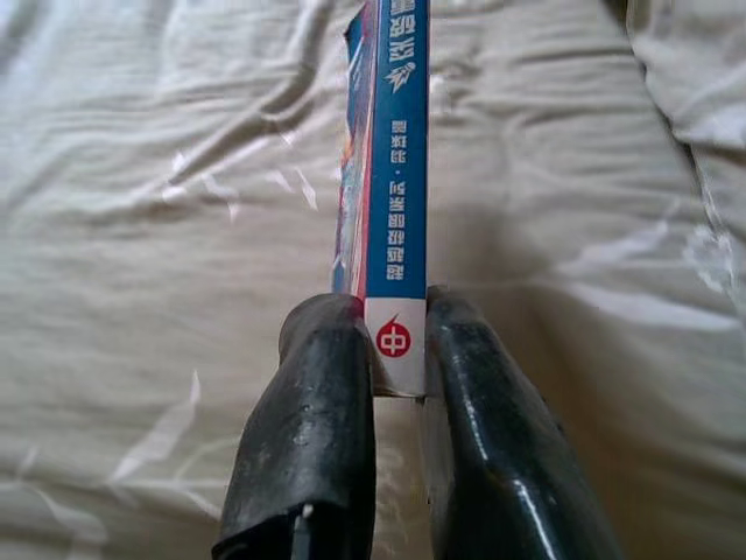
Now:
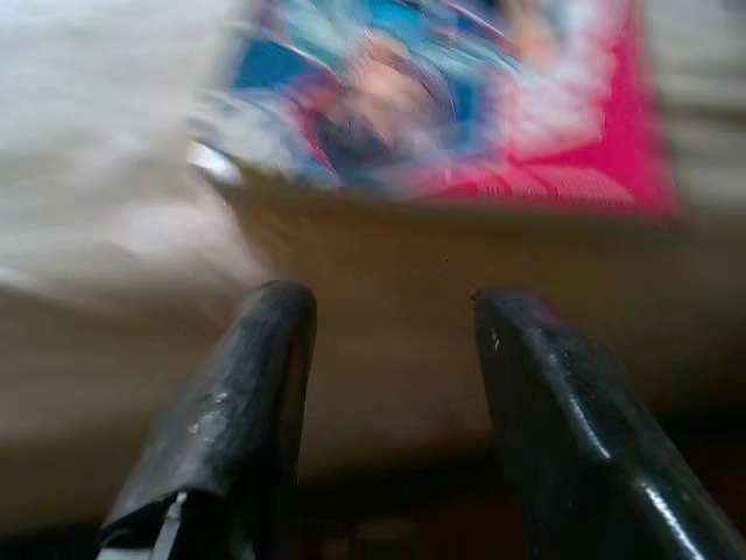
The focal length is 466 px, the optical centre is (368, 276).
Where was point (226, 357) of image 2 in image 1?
on the gripper
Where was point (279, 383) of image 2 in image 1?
on the gripper
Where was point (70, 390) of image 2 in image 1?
out of view
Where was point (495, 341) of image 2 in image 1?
on the gripper
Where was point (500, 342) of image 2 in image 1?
on the gripper
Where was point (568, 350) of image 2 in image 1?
on the gripper
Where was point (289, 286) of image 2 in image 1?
on the gripper
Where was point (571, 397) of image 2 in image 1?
on the gripper
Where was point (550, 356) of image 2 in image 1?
on the gripper
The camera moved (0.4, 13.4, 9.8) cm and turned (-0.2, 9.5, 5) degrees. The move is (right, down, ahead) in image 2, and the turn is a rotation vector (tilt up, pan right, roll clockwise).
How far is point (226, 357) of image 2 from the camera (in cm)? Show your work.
In image 1: it moves with the camera, so can't triangulate
Depth ≈ 6.5 cm
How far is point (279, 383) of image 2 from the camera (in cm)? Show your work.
In image 1: it moves with the camera, so can't triangulate
Depth ≈ 6.4 cm
